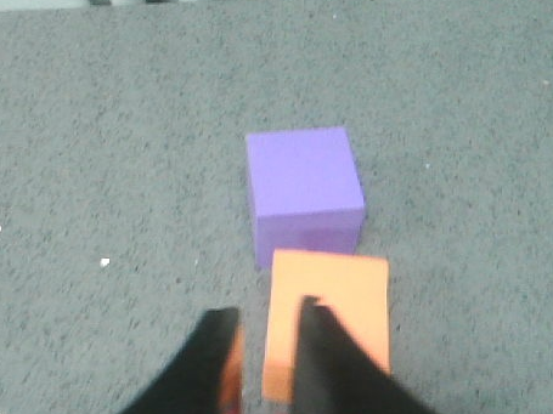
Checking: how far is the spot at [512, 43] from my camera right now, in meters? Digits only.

0.50

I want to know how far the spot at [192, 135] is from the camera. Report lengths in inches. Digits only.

17

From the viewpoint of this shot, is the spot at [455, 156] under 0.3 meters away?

No

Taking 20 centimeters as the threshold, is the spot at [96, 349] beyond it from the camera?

Yes

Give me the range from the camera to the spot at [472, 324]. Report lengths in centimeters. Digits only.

36

